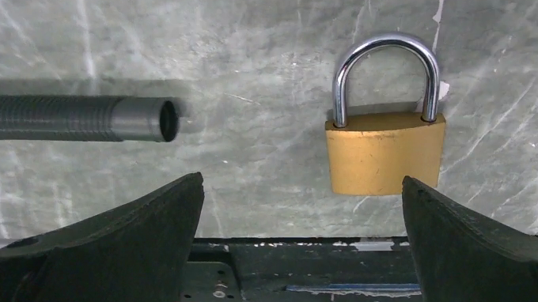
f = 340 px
From the middle of the image, which direction, right or left, should a sideways sweep go so that it reaches the border having never met the brass padlock?
left
After a horizontal flip of this frame, like a selfie preview, where would the black ribbed tube appear: left or right?
right
Suppose a calibration error shifted a marker from the brass padlock to the black ribbed tube. In which direction is the shift, right or left?
left
